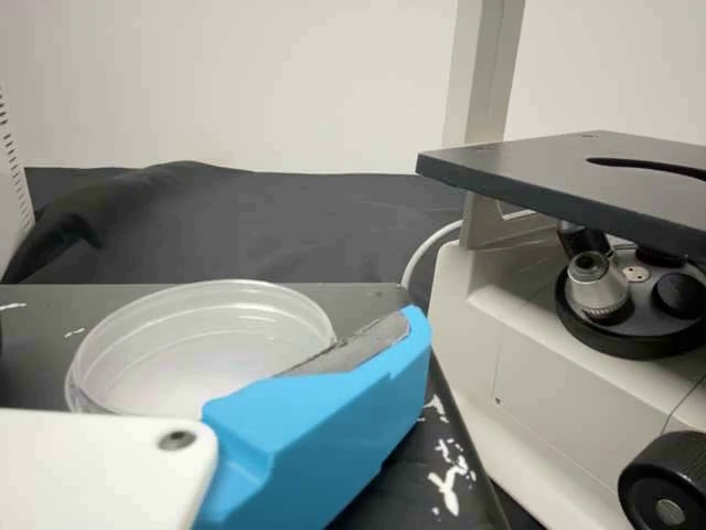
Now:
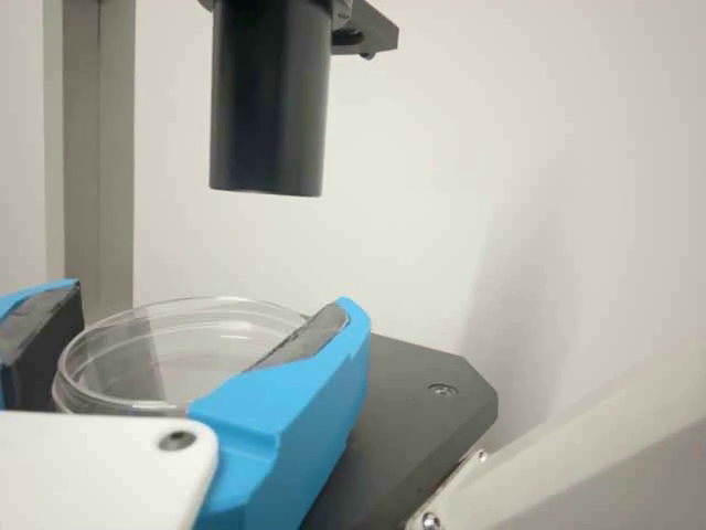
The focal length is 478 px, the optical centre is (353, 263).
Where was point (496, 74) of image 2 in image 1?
out of view
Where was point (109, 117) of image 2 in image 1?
[509, 20]
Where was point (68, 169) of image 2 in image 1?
[475, 67]
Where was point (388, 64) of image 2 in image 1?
out of view
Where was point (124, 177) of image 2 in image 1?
[506, 75]
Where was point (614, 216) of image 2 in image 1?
out of view
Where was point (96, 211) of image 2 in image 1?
[484, 105]
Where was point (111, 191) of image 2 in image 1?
[497, 87]
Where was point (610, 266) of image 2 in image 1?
out of view
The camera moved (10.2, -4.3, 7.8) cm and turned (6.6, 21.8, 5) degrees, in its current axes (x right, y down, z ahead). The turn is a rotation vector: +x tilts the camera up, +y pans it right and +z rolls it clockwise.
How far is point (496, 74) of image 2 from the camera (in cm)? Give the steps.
Same point in image 1: out of view, so can't triangulate
Depth by eye ≈ 37.1 cm
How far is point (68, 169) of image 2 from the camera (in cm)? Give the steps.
Same point in image 1: (475, 67)
Lens distortion: small
With the camera's turn undone = (475, 67) rotated by (-6.6, -21.8, -5) degrees = (275, 130)
Shift in x = 275 - 68 = 207 px
Pixels from centre = 275 - 353 = -78 px
Depth = (focal length × move right - pixels from centre × move ahead) / shift = (478 × 10.2 - (-78) × 7.8) / 207 = (4875.6 - (-608.4)) / 207 = 5484 / 207 = 26.5 cm
